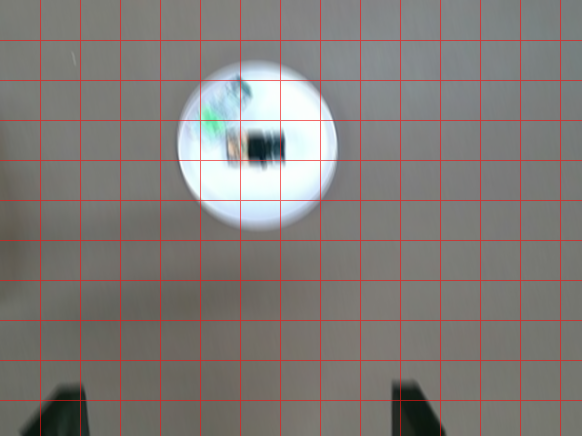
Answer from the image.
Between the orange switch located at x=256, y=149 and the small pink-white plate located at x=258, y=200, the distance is 0.066 m.
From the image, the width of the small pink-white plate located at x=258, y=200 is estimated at 0.185 m.
